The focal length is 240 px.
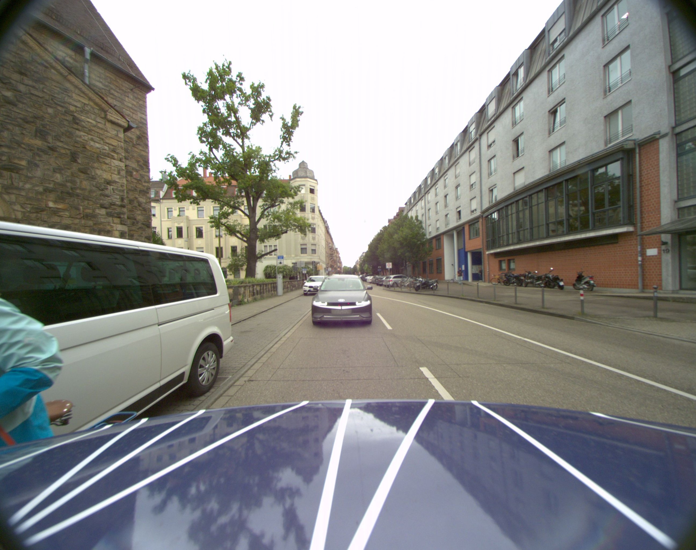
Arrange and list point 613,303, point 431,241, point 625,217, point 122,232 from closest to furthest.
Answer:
point 122,232, point 613,303, point 625,217, point 431,241

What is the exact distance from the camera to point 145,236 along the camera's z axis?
11543 mm

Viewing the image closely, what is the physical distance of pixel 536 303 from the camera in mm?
11906

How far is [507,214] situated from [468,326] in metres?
16.8

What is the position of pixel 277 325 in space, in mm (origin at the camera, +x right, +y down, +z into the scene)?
(-2493, 1641, 8483)

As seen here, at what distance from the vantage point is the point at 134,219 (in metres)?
11.1

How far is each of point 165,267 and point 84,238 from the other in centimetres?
751

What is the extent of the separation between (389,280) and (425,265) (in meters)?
17.7

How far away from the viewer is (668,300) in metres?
9.35

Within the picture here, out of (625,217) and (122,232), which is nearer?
(122,232)

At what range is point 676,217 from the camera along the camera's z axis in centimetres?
1072

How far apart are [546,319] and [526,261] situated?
12901mm

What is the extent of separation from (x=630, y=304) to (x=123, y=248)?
1928cm

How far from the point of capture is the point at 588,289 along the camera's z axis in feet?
44.3

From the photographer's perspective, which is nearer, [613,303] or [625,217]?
[613,303]

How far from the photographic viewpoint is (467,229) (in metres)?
28.8

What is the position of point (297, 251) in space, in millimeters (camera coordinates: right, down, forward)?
(-8937, -4522, 42489)

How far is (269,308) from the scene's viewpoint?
12.7 metres

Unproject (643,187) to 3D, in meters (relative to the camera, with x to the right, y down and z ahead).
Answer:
(13.99, -4.32, 11.63)

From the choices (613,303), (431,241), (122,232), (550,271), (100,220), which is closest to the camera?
(100,220)

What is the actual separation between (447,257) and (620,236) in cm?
2339

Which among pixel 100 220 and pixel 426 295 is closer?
pixel 100 220

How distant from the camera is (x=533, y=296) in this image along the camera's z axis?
14.2 meters
